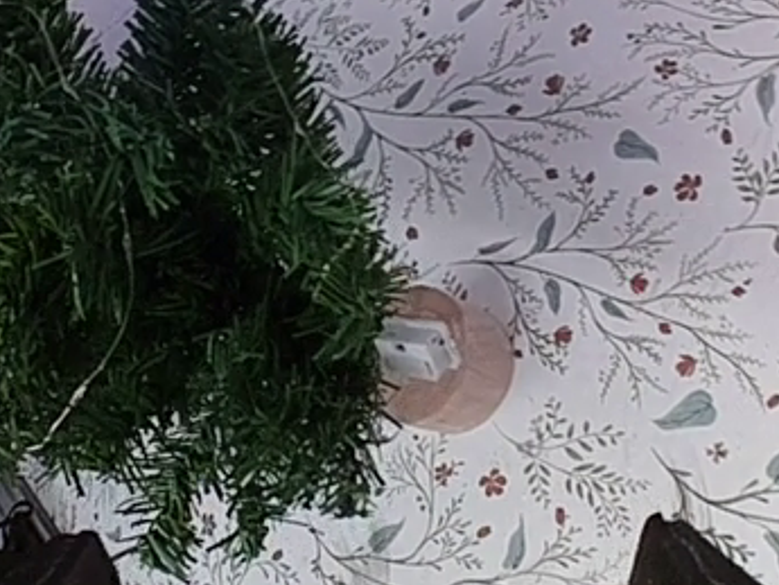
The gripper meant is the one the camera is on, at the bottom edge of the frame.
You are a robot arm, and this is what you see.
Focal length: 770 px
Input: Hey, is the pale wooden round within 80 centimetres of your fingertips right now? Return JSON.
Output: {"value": true}
